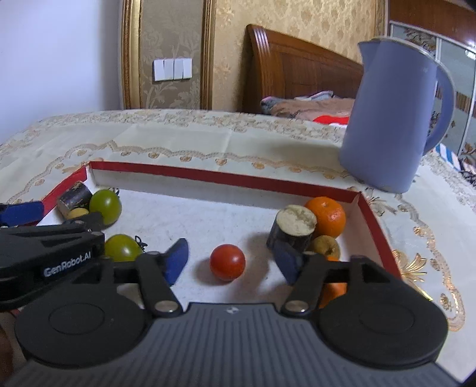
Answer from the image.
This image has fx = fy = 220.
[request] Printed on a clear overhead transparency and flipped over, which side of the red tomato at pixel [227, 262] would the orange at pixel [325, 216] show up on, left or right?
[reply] Left.
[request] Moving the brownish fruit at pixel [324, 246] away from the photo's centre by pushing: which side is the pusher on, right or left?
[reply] Left.
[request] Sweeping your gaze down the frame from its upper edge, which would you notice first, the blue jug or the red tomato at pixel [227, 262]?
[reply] The blue jug.
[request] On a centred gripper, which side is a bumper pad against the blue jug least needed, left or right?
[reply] Left.
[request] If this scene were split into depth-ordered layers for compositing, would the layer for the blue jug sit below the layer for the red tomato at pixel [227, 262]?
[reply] Yes.
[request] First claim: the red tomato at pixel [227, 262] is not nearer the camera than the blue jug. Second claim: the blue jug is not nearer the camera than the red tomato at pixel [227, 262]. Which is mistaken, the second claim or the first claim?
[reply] The first claim.
